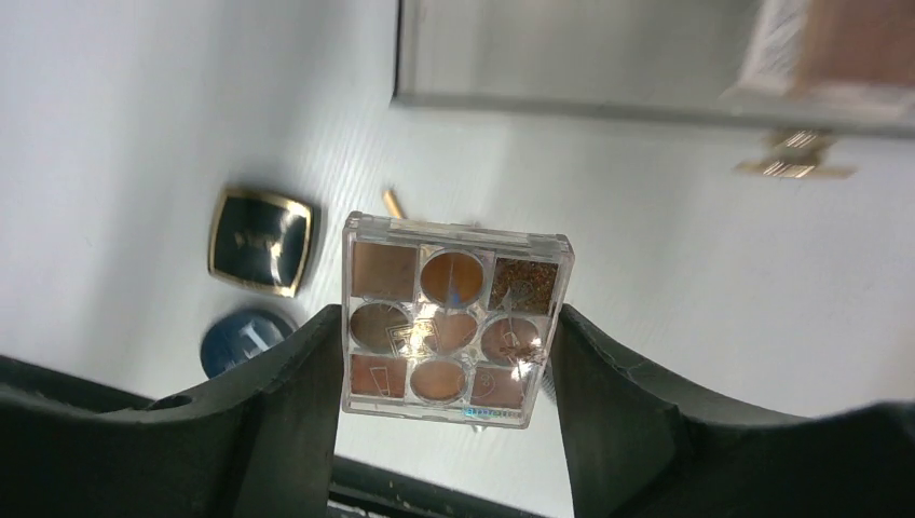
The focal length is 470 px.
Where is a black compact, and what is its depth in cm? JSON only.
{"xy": [261, 221], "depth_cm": 30.5}
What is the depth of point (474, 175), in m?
0.317
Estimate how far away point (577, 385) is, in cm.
11.2
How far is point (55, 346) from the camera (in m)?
0.343
